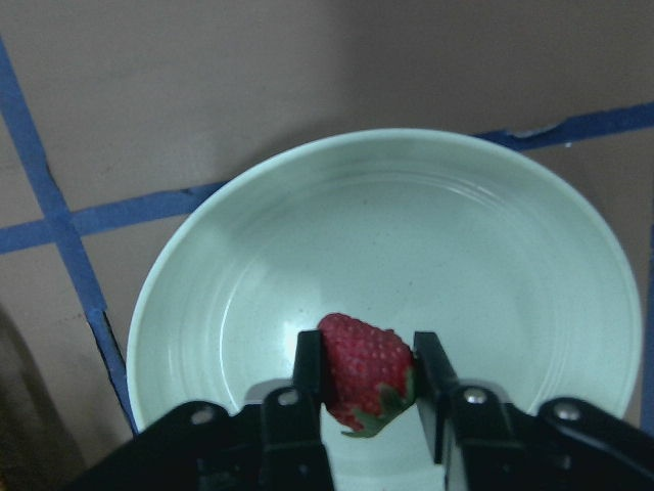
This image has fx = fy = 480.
From the end effector fingertips to the strawberry @ <369, 358> it is 0.7 in.
